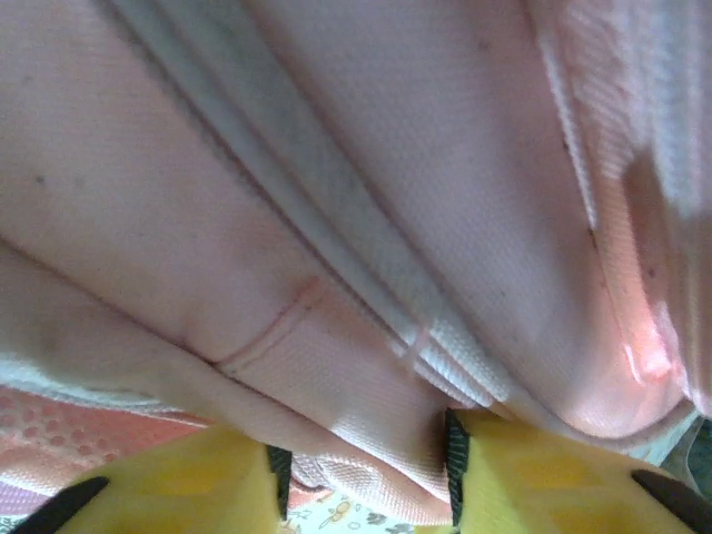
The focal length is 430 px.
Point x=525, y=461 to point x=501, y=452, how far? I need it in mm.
4
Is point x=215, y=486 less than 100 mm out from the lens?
Yes.
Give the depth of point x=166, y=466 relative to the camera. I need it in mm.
67
